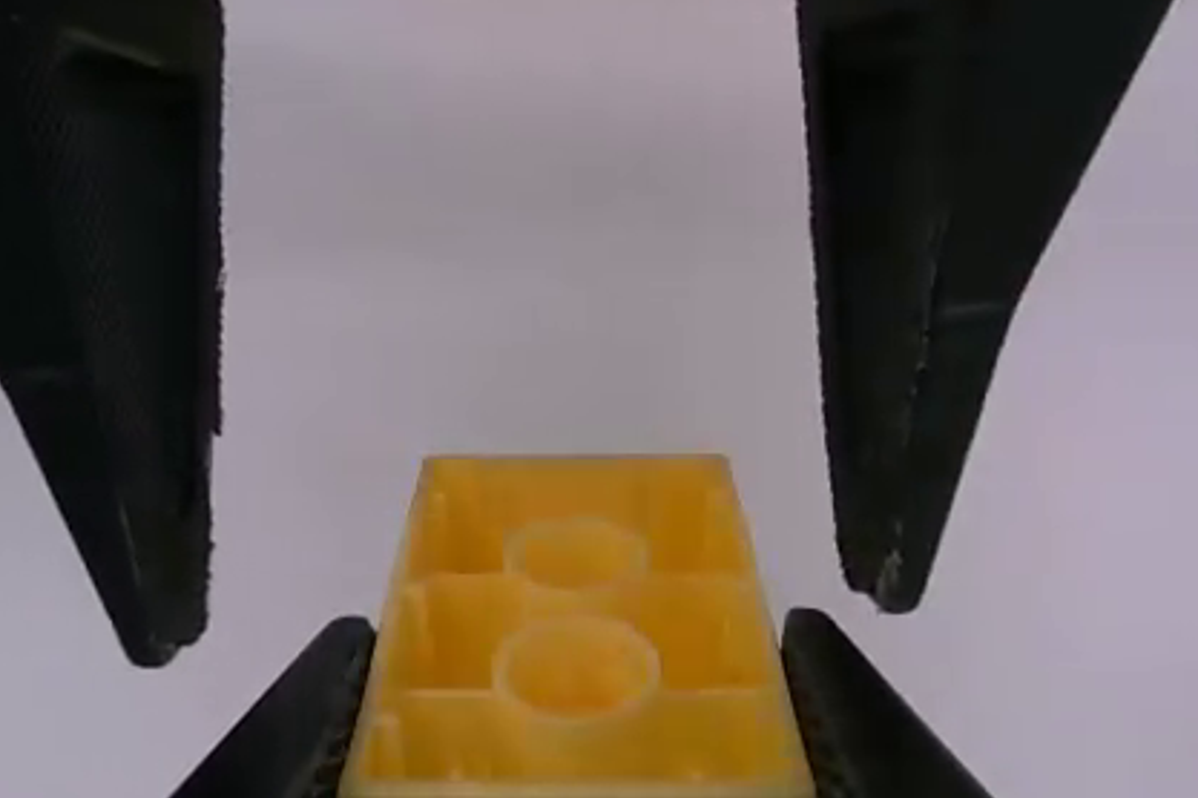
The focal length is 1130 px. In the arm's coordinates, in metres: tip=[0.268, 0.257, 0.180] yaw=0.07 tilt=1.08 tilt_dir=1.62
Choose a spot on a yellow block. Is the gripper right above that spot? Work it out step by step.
Yellow block: at (639, 733)
Where the gripper would land: (583, 678)
Error right in the picture ≈ 0.004 m
Error up in the picture ≈ -0.007 m
Picture right, in the arm's axes = (cos(yaw), sin(yaw)) = (cos(0.07), sin(0.07)) = (0.998, 0.070)
Picture up, in the arm's axes = (-sin(yaw), cos(yaw)) = (-0.070, 0.998)
Move = error right × picture right + error up × picture up = 0.004 × (0.998, 0.070) + (-0.007) × (-0.070, 0.998) = (0.004, -0.007) m
Goal = tip + move = (0.268, 0.257) + (0.004, -0.007) = (0.272, 0.250) m
Distance to move = √(0.004² + (-0.007)²) = 0.008 m
Lined up (within 0.02 m)? 0.008 < 0.02, so yes
